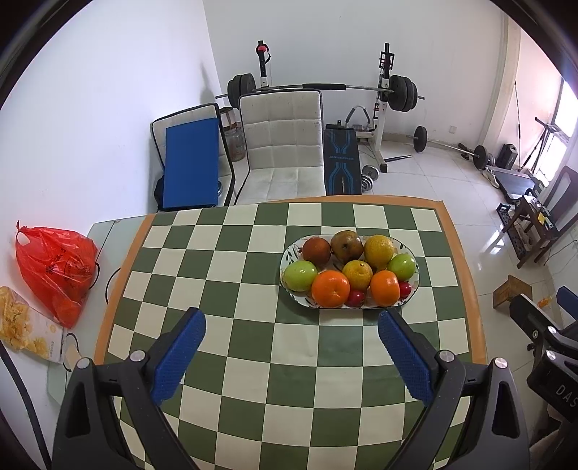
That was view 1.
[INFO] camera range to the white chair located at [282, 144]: 1.054 m
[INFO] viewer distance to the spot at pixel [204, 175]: 0.959 m
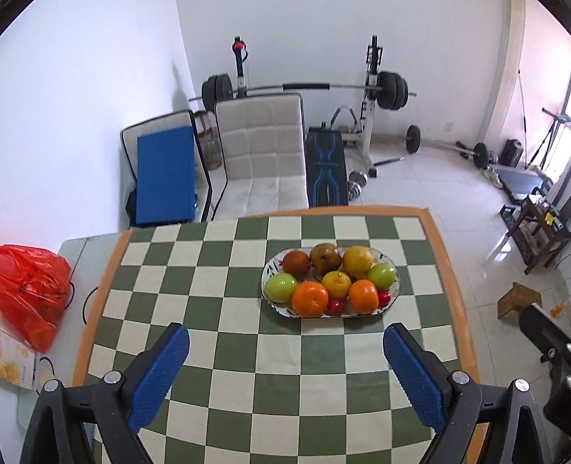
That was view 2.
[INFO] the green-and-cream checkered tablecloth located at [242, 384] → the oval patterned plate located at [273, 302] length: 0.163 m
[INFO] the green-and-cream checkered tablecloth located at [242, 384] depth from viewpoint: 0.376 m
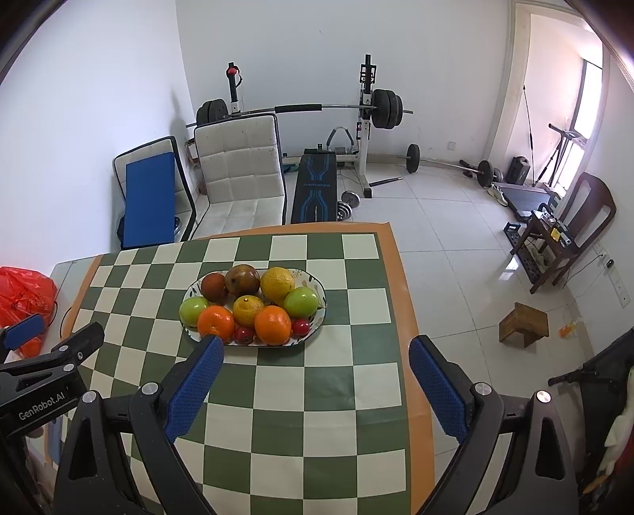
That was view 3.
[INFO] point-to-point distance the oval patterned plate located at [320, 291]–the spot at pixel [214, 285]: 0.194 m
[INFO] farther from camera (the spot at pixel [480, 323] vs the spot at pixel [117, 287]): The spot at pixel [480, 323]
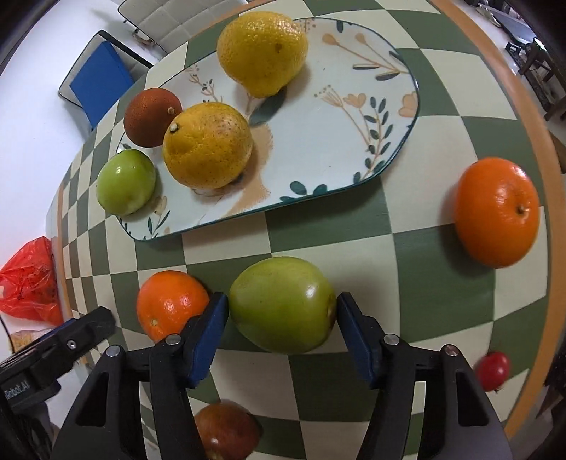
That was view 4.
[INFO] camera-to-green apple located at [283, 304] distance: 0.097 m
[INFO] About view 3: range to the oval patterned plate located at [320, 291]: 0.439 m
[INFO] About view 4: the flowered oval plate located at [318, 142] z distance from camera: 0.127 m
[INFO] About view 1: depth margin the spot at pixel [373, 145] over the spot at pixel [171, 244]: 1.398 m
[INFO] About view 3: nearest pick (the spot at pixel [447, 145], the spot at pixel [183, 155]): The spot at pixel [183, 155]
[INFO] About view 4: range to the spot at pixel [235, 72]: 0.108 m
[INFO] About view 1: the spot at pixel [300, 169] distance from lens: 1.128 m
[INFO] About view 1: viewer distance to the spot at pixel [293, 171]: 1.123 m
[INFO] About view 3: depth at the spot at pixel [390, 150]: 2.164 m
